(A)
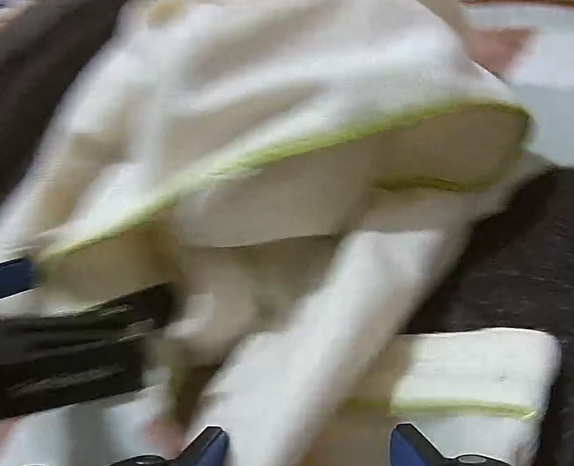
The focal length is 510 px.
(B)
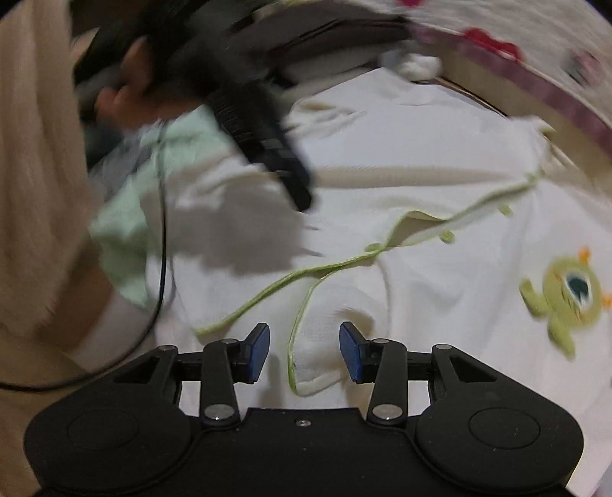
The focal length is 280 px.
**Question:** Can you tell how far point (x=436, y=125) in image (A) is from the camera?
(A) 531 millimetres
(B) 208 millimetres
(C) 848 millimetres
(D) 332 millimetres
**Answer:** (B) 208 millimetres

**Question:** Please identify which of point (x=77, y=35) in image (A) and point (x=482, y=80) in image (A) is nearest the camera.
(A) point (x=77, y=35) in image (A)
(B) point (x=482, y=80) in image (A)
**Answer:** (B) point (x=482, y=80) in image (A)

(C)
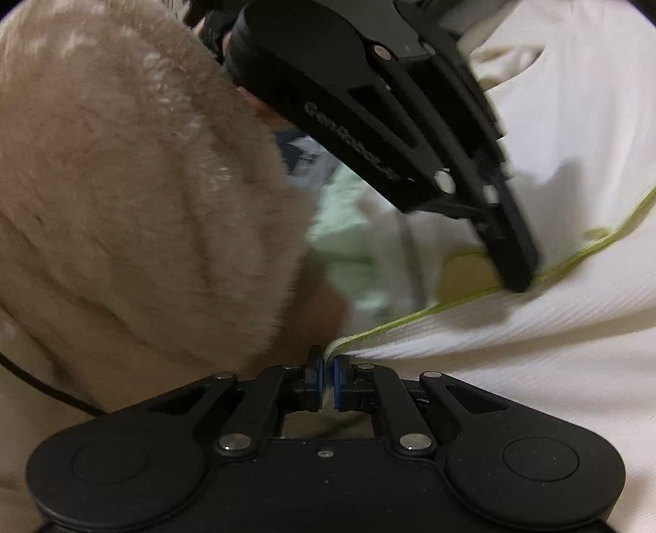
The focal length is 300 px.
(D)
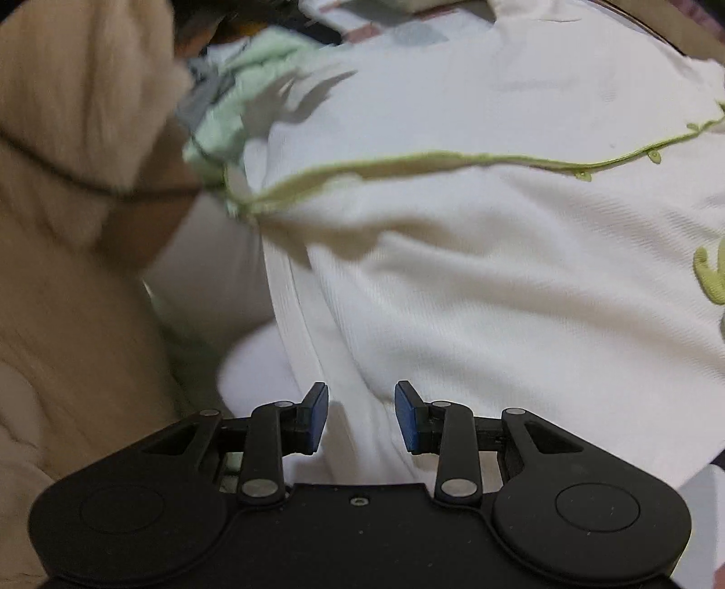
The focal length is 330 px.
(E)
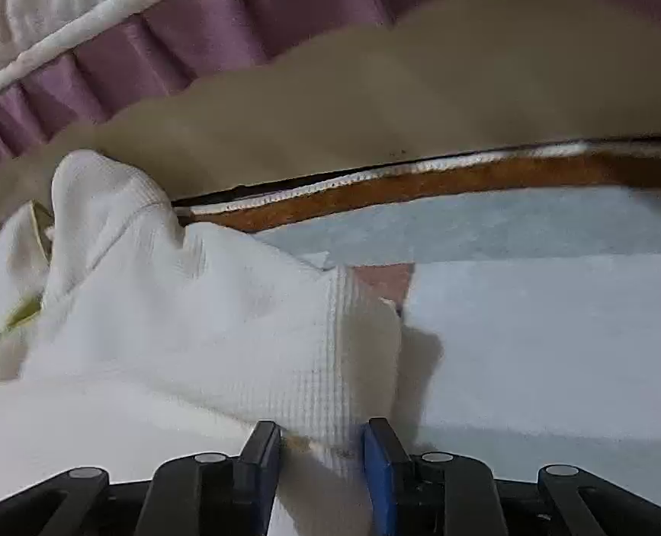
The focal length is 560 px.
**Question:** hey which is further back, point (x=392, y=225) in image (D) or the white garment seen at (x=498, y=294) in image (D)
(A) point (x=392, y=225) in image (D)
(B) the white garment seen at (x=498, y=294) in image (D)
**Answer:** (A) point (x=392, y=225) in image (D)

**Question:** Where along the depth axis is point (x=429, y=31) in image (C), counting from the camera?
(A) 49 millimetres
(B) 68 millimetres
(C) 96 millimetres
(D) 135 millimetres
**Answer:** (C) 96 millimetres

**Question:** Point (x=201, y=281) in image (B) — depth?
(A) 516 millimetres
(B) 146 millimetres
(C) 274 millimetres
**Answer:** (C) 274 millimetres

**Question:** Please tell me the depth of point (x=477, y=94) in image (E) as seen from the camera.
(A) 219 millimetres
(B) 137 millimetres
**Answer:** (A) 219 millimetres

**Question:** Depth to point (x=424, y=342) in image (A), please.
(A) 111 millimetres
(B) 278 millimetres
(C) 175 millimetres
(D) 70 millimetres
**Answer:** (C) 175 millimetres

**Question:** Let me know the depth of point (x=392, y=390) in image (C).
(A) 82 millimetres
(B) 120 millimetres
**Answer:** (A) 82 millimetres

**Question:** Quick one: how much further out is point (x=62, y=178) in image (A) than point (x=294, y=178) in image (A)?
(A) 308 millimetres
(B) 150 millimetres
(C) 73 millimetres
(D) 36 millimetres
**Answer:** (C) 73 millimetres

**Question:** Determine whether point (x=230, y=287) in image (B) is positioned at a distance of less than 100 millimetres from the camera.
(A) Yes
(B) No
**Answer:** (B) No

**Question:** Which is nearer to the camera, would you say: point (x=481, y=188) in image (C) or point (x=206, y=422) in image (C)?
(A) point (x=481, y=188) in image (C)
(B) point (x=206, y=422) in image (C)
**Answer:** (B) point (x=206, y=422) in image (C)

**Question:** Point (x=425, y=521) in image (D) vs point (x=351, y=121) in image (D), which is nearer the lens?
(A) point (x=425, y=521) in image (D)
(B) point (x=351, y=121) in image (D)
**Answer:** (A) point (x=425, y=521) in image (D)

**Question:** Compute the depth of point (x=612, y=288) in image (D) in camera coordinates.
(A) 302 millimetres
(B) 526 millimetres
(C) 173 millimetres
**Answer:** (C) 173 millimetres

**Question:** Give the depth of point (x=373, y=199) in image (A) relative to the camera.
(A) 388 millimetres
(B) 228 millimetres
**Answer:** (B) 228 millimetres

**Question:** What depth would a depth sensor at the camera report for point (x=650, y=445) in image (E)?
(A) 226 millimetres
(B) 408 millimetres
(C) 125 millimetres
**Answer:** (C) 125 millimetres

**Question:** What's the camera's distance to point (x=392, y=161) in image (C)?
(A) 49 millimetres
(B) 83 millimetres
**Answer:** (B) 83 millimetres

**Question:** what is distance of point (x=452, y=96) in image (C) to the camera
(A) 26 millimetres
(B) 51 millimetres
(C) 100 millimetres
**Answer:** (C) 100 millimetres

